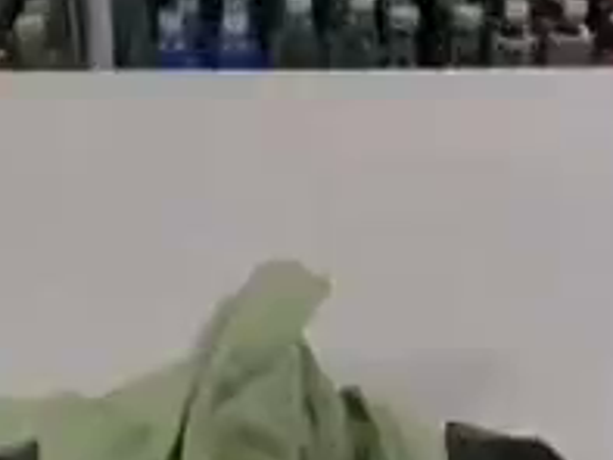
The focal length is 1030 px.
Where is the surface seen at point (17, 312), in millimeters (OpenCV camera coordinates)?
(-113, 32, 393)

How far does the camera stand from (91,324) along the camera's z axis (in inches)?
15.19

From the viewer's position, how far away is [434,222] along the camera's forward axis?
1.502 feet

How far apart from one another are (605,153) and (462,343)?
0.181 metres

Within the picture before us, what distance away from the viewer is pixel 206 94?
1.880ft

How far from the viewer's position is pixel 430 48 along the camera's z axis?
138.6 centimetres

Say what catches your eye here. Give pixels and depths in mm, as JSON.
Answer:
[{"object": "shirt", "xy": [259, 414], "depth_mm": 298}]

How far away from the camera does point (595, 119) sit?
0.556 metres

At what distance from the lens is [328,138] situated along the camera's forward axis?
1.744ft

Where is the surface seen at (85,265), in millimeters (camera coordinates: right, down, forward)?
(-92, 15, 423)

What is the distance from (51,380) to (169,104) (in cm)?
24.0

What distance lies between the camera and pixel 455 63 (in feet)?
4.469

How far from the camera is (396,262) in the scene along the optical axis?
429 millimetres
